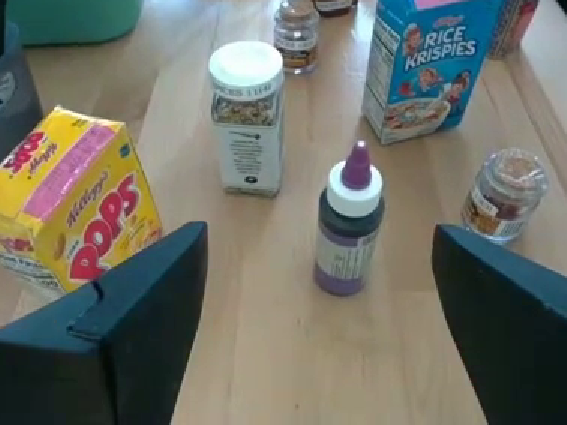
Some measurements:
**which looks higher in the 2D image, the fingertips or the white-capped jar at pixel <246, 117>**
the white-capped jar at pixel <246, 117>

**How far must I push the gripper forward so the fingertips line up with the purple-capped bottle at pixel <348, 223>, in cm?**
13.0 centimeters

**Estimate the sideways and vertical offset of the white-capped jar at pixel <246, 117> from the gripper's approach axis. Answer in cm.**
left by 2.8 centimeters, down by 2.3 centimeters

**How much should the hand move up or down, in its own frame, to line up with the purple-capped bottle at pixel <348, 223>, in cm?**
down by 6.2 centimeters

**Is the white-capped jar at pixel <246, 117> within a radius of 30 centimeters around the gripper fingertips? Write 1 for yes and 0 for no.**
1

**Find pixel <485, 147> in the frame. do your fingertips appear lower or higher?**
lower

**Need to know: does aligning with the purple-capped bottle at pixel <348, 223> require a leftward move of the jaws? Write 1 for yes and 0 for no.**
0

